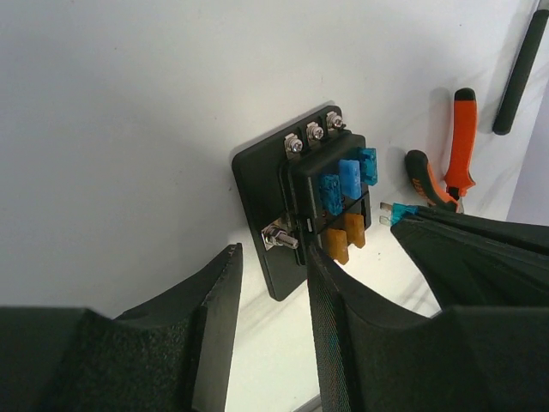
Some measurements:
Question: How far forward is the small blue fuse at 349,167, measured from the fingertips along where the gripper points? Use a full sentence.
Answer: Along the tool axis, the small blue fuse at 349,167 sits beyond the tool tip by 30 millimeters.

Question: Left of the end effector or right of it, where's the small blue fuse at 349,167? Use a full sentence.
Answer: Compared with the jaws, the small blue fuse at 349,167 is off to the right.

